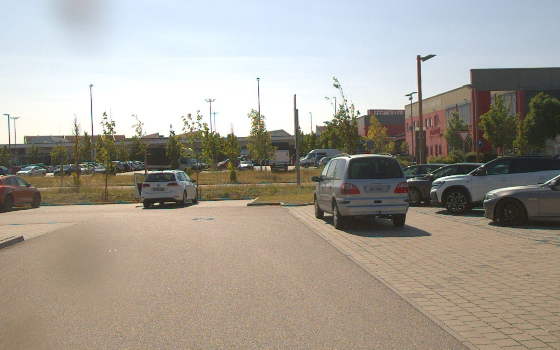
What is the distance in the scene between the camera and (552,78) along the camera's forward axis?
72369 mm

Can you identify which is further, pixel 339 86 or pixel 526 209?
pixel 339 86

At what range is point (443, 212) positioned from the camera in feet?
56.8

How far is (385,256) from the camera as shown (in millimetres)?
9738

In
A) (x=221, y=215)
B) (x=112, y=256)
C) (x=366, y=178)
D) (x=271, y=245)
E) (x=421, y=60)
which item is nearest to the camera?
(x=112, y=256)

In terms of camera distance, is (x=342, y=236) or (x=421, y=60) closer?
(x=342, y=236)

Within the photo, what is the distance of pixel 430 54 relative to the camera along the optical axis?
25.9 m

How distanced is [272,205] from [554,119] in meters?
50.1

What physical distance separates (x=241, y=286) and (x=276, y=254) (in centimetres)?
248

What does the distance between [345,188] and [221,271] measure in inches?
230

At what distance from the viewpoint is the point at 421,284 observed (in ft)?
24.3

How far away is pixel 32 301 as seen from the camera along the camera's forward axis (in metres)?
6.59

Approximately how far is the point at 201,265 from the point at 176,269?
403 mm

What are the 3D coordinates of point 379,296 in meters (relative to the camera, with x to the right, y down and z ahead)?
(1.18, 1.37, 6.85)

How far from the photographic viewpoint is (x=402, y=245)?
10.9m

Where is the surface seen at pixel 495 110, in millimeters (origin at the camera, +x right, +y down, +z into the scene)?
(24113, -6853, 63896)

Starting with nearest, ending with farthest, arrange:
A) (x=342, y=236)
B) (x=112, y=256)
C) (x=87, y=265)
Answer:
1. (x=87, y=265)
2. (x=112, y=256)
3. (x=342, y=236)

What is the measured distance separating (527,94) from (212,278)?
72585mm

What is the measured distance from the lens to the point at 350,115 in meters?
33.1

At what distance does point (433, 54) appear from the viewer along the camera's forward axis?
25861 millimetres

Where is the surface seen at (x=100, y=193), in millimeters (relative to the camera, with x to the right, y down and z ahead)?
(-11327, 1118, 36568)

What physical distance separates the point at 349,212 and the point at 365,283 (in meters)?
5.93

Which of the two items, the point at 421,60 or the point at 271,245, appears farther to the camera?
the point at 421,60
